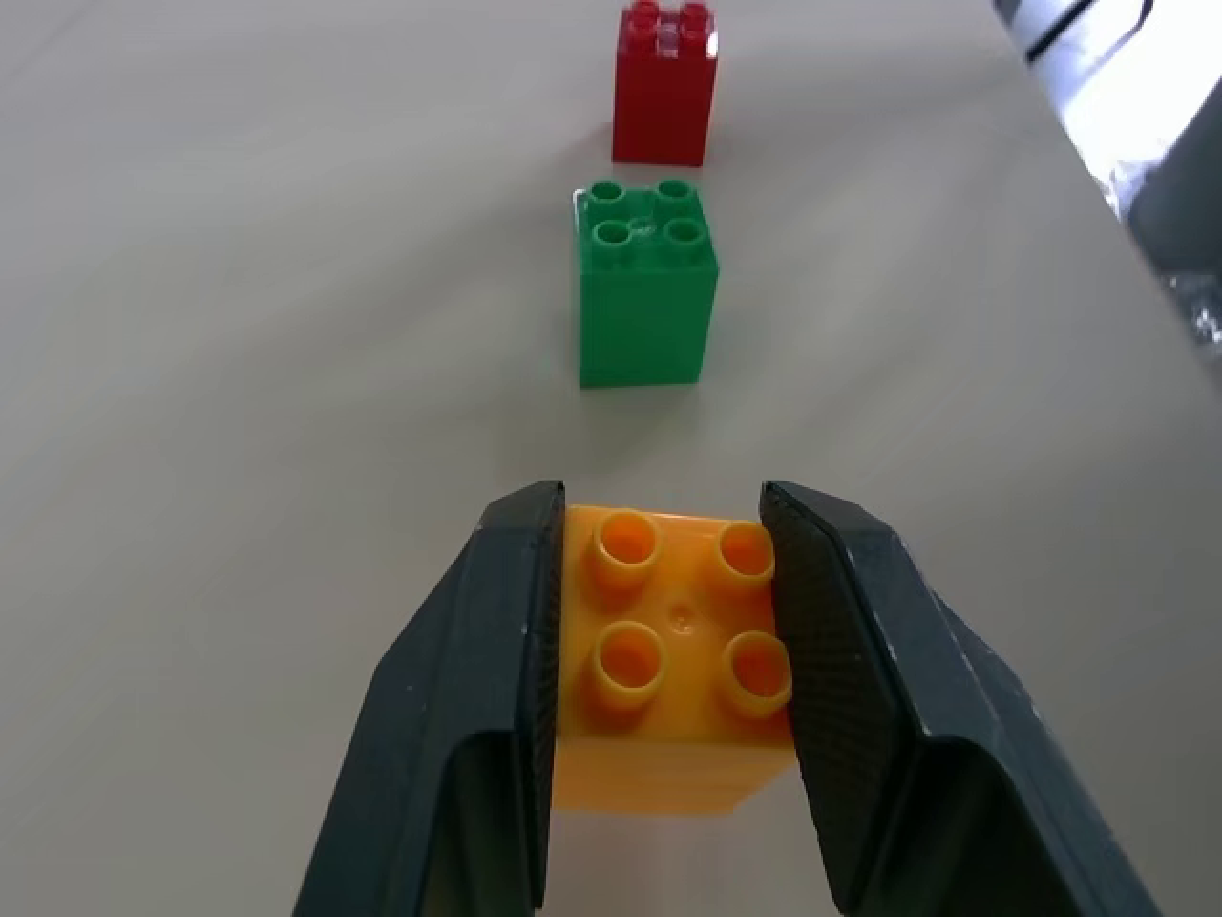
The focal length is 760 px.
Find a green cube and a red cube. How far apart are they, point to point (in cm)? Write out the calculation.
Green cube: at (646, 262), depth ≈ 16.7 cm
Red cube: at (669, 46), depth ≈ 23.4 cm
Difference across the image ≈ 8.6 cm
Depth difference = 23.4 - 16.7 = 6.7 cm
Straight-line distance = √(difference across the image² + depth difference²) = √(8.6² + 6.7²) = 10.9 cm
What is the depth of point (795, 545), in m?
0.09
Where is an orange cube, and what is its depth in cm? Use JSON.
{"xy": [676, 682], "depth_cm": 8.5}
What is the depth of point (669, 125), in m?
0.24
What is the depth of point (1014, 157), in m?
0.26
